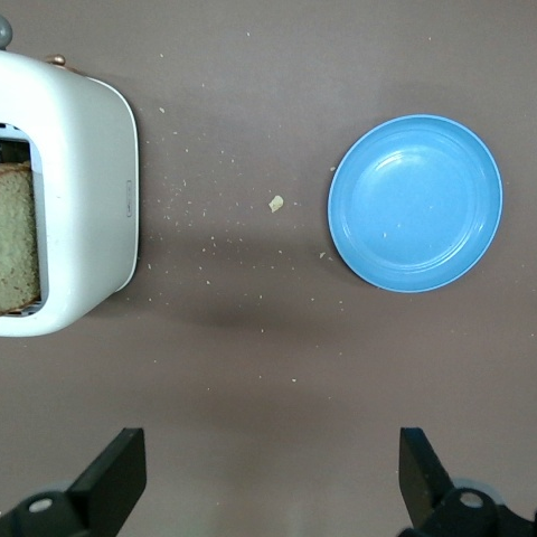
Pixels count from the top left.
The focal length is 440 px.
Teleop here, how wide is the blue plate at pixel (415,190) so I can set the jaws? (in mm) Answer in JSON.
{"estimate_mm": 198}

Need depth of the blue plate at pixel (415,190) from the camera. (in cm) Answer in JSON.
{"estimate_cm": 49.5}

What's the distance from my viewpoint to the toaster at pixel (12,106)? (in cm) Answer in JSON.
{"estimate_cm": 31.0}

